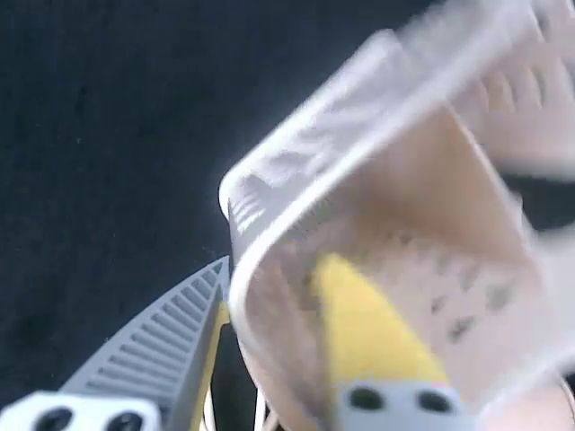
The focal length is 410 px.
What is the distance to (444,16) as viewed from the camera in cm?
24.8

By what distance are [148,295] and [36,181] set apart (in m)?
0.09

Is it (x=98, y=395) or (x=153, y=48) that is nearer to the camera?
(x=98, y=395)

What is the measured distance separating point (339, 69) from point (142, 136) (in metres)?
0.12

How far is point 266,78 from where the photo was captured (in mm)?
235

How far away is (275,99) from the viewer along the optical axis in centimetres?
23.7

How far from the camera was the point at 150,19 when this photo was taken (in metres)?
0.22

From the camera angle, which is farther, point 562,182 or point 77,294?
point 562,182

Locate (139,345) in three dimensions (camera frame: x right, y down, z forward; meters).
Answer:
(-0.031, 0.030, 0.092)

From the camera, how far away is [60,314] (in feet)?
0.75

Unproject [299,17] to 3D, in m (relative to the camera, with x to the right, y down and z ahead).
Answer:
(0.013, -0.110, 0.235)

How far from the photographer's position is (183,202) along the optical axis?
234mm

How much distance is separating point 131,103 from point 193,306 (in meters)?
0.15

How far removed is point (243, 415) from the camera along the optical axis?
0.25 metres

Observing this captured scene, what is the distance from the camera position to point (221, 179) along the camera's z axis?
236 millimetres

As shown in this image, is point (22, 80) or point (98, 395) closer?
point (98, 395)

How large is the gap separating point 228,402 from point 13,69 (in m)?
0.22
